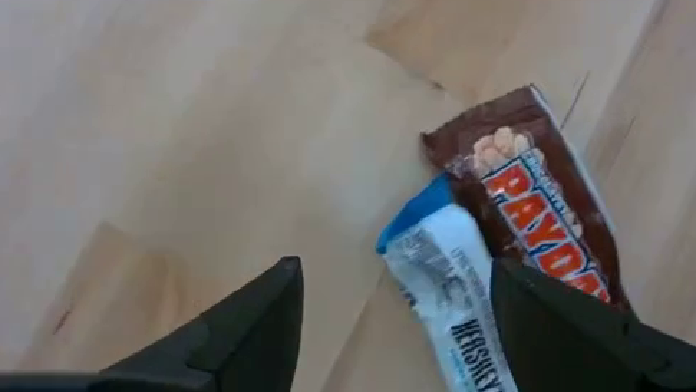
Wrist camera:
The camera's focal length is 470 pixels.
Can you tell how far point [480, 236] is from the camera in mm? Format: JSON

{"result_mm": 140}

How far away does the dark brown bar @ [540, 206] sit from the point where this was shot in mm? Format: JSON

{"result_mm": 139}

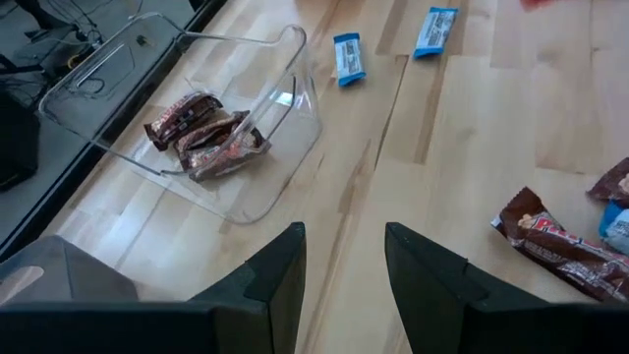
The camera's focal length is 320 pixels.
Can you tell how far point [287, 113] is from the camera in mm? Format: JSON

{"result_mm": 272}

How far away does point [73, 33] sit from the point where this was shot in mm? Format: JSON

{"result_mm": 2854}

